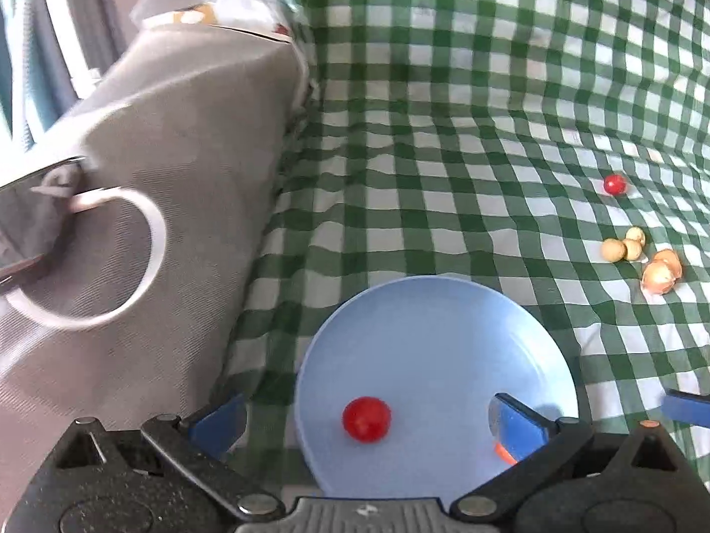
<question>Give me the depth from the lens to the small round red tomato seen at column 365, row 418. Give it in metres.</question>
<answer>approximately 0.225 m</answer>
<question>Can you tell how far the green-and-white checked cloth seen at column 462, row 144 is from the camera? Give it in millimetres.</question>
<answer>approximately 439 mm</answer>
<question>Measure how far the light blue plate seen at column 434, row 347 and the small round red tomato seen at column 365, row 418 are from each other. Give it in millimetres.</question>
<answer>approximately 81 mm</answer>
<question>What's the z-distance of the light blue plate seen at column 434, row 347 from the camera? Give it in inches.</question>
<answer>approximately 10.8 in</answer>
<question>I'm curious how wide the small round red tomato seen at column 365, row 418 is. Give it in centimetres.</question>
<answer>approximately 3.1 cm</answer>
